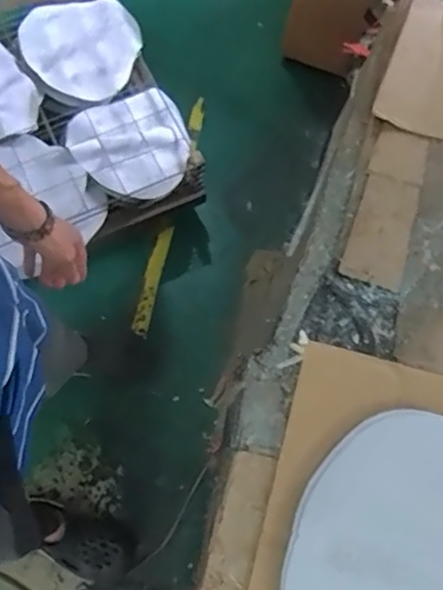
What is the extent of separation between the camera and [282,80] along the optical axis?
192.8cm

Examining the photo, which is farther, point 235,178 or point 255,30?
point 255,30

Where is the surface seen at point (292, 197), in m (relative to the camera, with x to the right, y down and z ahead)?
(0.202, -0.280, 1.742)

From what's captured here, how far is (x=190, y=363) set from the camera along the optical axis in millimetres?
1520

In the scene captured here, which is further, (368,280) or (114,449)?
(114,449)

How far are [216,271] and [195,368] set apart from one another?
0.280m

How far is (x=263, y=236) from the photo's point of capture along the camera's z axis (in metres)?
1.652

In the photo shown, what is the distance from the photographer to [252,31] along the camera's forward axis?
6.519 feet

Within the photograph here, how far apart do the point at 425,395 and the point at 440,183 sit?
0.304 m

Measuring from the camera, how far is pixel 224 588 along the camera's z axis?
2.150ft

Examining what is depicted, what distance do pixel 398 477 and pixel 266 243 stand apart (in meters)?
1.048

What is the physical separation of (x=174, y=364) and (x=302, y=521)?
916mm

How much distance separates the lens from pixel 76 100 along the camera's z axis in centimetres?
153.2

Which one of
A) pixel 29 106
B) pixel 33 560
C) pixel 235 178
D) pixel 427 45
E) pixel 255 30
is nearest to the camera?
pixel 427 45

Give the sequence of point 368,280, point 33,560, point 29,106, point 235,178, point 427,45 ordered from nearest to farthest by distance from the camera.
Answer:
point 368,280
point 427,45
point 33,560
point 29,106
point 235,178

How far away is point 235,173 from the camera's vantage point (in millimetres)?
1821

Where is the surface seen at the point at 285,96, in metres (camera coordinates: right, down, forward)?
(0.200, -0.619, 1.911)

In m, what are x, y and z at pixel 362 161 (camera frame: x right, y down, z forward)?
(0.205, -0.193, 0.885)

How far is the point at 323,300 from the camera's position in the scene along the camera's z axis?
2.632 feet

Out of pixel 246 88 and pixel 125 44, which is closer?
pixel 125 44

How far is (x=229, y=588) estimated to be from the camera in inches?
25.77

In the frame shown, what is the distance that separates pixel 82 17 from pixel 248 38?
586 millimetres

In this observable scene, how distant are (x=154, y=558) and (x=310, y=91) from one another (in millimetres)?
1414
